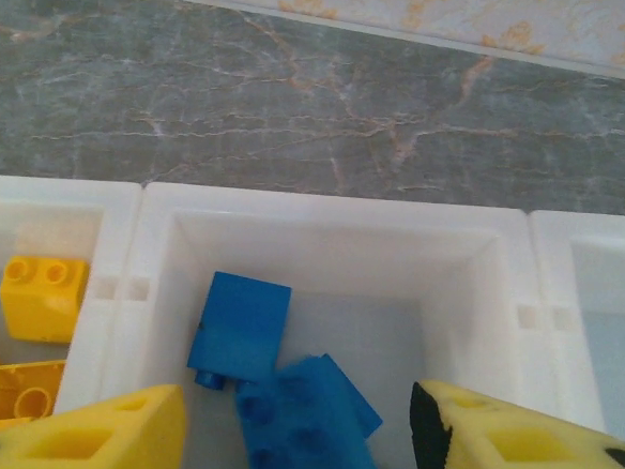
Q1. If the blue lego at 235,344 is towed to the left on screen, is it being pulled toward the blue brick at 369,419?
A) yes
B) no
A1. B

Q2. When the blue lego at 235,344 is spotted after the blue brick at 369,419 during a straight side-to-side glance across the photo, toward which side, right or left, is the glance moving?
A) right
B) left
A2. B

